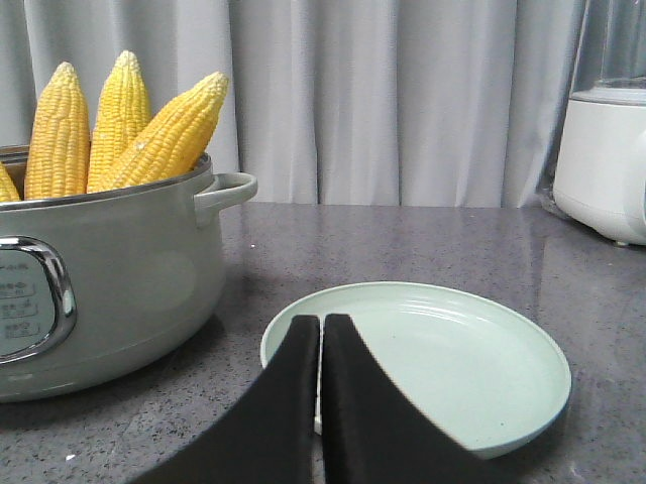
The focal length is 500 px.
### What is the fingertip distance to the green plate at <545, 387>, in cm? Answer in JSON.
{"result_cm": 23.6}

